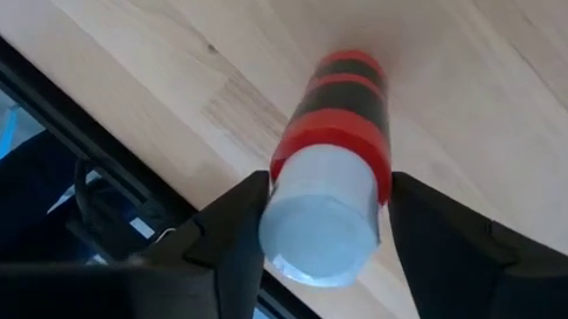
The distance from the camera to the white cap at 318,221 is nine centimetres.
